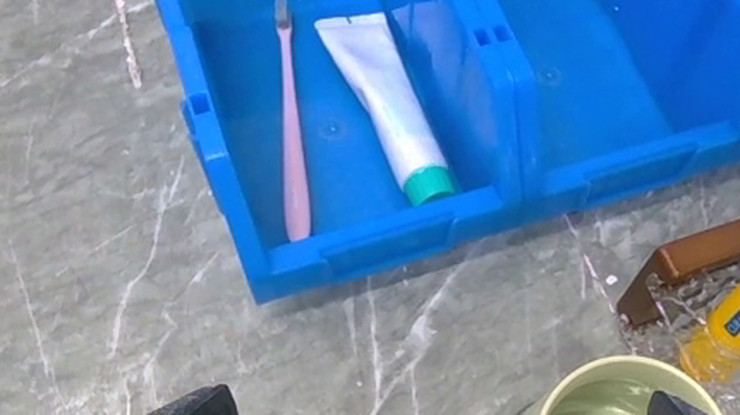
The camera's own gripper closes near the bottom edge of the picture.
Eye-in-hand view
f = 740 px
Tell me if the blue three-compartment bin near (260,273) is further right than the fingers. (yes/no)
No.

